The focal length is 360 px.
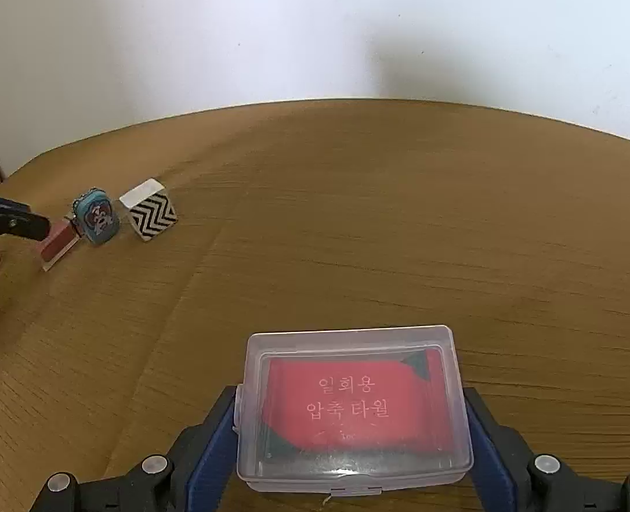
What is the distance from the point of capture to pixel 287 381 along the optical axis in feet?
0.329

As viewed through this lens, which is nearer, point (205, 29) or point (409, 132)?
point (409, 132)

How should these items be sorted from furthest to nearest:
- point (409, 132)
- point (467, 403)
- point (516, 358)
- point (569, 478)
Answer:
1. point (409, 132)
2. point (516, 358)
3. point (467, 403)
4. point (569, 478)

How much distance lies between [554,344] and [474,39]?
0.350m

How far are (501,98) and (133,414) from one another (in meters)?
0.450

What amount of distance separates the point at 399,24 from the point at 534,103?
0.180 metres

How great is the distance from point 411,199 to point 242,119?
0.883ft

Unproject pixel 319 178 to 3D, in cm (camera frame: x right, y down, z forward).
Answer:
(0.3, -5.9, 26.9)

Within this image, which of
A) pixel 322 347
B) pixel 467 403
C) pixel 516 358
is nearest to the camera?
pixel 467 403

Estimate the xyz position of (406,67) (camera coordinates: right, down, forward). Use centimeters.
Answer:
(9.9, -22.3, 37.2)

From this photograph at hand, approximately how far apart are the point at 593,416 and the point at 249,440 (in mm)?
131

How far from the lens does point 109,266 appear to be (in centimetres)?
23.4

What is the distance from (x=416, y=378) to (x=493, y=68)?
0.388 metres

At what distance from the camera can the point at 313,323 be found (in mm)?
167

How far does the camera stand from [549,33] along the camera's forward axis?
282 millimetres

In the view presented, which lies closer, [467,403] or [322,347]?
[467,403]

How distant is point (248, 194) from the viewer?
0.268 m

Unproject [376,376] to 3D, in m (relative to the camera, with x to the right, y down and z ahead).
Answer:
(0.017, 0.034, 0.097)

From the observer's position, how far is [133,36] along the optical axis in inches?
16.64

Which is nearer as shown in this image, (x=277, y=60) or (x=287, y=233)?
(x=287, y=233)

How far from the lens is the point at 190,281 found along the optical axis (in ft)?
0.673

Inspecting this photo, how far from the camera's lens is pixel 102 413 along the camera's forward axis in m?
0.145

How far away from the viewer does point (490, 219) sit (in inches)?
8.05
